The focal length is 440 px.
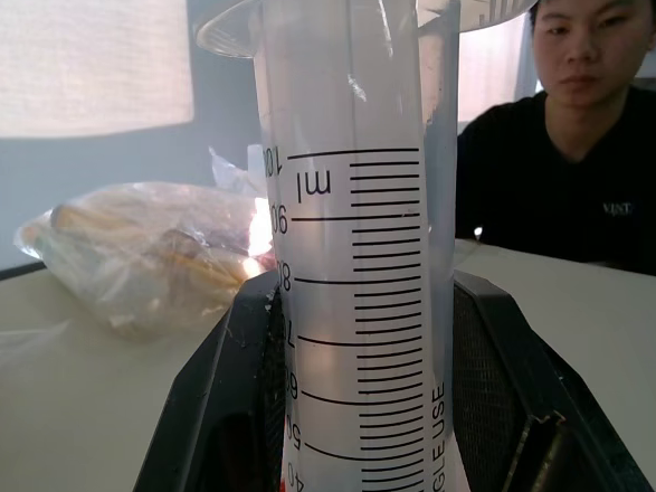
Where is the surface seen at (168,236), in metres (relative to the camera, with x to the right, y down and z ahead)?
(-0.157, -0.009, 0.433)

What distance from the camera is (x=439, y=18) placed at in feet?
0.24

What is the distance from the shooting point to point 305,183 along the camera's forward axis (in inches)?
2.97

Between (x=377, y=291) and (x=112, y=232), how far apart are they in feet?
1.47

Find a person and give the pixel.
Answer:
[588,122]

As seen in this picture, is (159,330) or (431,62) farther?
(159,330)

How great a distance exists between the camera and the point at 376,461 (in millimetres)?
82

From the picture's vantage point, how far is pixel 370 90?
71 millimetres

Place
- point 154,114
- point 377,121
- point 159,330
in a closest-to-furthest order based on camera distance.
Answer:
1. point 377,121
2. point 159,330
3. point 154,114

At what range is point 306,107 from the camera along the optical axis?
7.4 centimetres

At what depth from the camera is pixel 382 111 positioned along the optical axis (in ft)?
0.23

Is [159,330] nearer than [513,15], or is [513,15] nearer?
[513,15]

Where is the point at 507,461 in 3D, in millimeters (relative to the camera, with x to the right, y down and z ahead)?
(26, 31, 63)

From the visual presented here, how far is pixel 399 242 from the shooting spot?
0.242ft

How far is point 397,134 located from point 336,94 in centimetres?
1.2

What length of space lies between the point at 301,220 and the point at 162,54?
839mm

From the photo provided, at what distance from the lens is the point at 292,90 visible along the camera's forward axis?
7.5cm

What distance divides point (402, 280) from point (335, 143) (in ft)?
0.08
